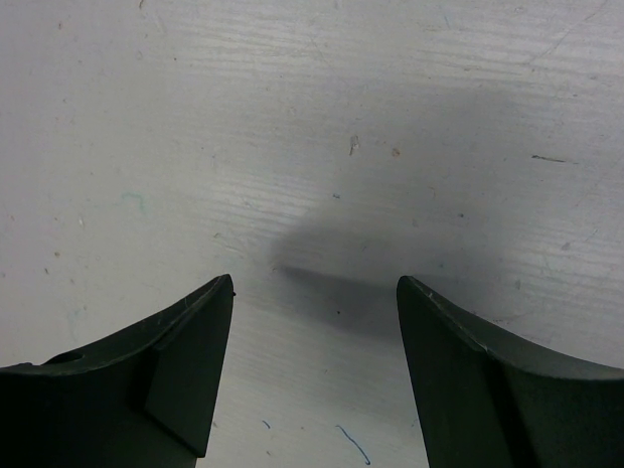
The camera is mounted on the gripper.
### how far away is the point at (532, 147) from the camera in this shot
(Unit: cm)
12.3 cm.

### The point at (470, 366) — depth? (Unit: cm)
7.9 cm.

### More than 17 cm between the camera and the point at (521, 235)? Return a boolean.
False

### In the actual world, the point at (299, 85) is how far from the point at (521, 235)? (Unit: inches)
3.7 in.

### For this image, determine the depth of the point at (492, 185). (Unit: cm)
13.1 cm.

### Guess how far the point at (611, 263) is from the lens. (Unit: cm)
12.5 cm.

